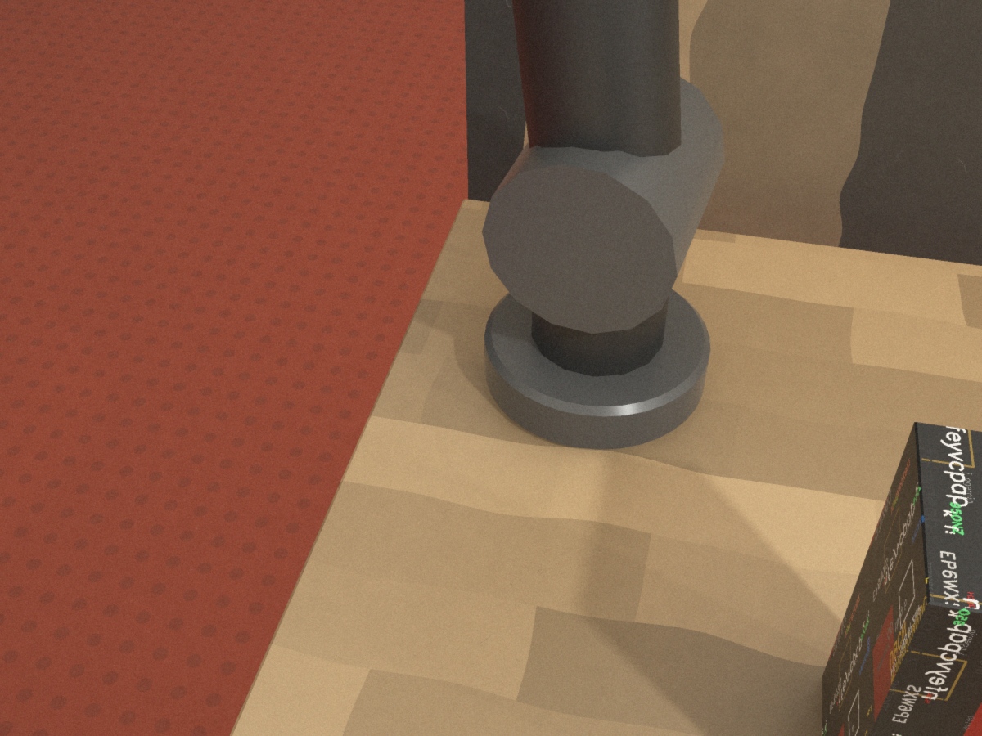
What's the z-distance of the spot at (2, 95) from the camera (millimeters)? Return JSON. -> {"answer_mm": 2682}
What's the z-distance of the spot at (147, 477) from the camera (millimeters)? Return JSON. -> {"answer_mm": 1792}
What's the z-distance of the spot at (304, 96) from the camera (millimeters)? Return JSON. -> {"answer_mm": 2671}
What's the z-distance of the spot at (917, 466) from the camera (millimeters)? Return JSON. -> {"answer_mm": 407}
What's the z-distance of the spot at (668, 354) from the camera (millimeters)? Return JSON. -> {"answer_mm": 662}
